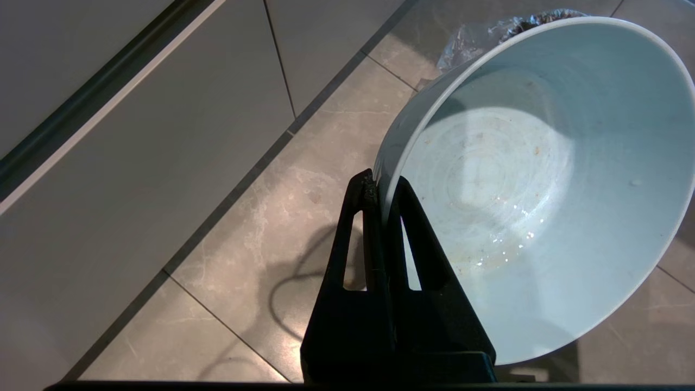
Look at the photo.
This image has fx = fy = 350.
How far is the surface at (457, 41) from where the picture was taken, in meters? Maybe 0.777 m.
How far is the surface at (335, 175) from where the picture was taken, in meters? Maybe 0.707 m.
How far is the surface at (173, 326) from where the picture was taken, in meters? Maybe 0.639 m.
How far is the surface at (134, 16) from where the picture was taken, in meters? Maybe 0.253 m.
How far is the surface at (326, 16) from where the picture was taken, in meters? Maybe 0.475 m.
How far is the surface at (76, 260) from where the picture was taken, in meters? Maybe 0.371 m.
